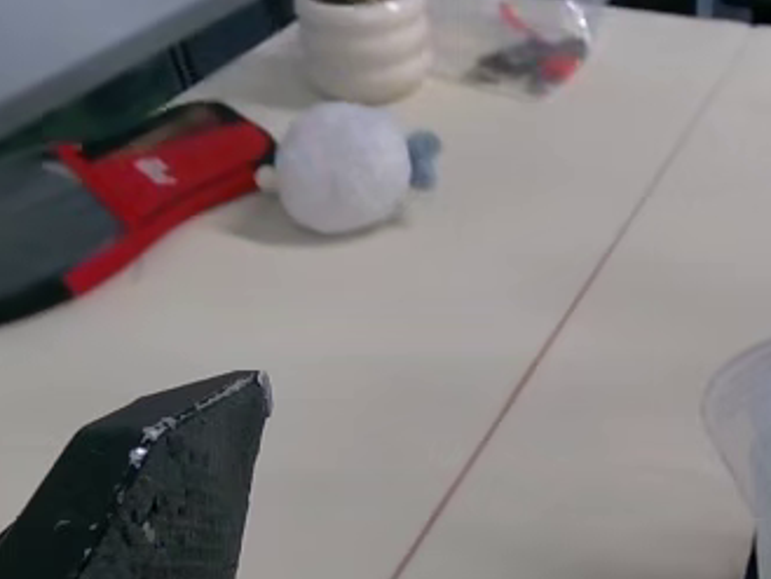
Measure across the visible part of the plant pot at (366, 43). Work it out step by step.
True span ~ 9.3 cm
Edges: (303, 48), (429, 39)
Span in pixels = sqrt((429 - 303)**2 + (48 - 39)**2) = 126 px
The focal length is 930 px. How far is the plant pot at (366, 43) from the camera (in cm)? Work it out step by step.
Depth = focal length * true span / span in pixels = 930 * 9.3 / 126 = 68.6 cm
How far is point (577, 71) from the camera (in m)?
0.73
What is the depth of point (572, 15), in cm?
75.5
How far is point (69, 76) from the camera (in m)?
0.84
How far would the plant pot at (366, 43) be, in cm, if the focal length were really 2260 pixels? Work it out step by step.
Depth = focal length * true span / span in pixels = 2260 * 9.3 / 126 = 166.8 cm
